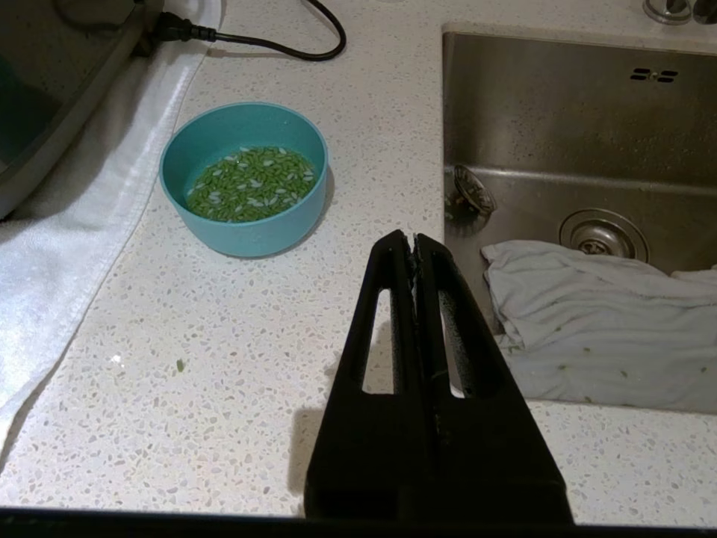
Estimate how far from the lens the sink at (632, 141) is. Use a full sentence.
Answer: From where the picture was taken, the sink at (632, 141) is about 0.597 m away.
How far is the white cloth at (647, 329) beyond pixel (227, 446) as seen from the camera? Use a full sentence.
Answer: The depth of the white cloth at (647, 329) minus the depth of pixel (227, 446) comes out to 0.268 m.
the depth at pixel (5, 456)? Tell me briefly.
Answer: The distance from the camera to pixel (5, 456) is 0.283 m.
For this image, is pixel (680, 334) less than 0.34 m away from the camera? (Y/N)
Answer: N
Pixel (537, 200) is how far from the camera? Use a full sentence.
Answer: The distance between the camera and pixel (537, 200) comes out to 0.643 m.
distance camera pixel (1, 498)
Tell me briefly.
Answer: The z-distance from the camera to pixel (1, 498) is 0.271 m.
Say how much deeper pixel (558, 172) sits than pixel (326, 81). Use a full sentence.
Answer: Relative to the camera, pixel (558, 172) is deeper than pixel (326, 81) by 0.208 m.
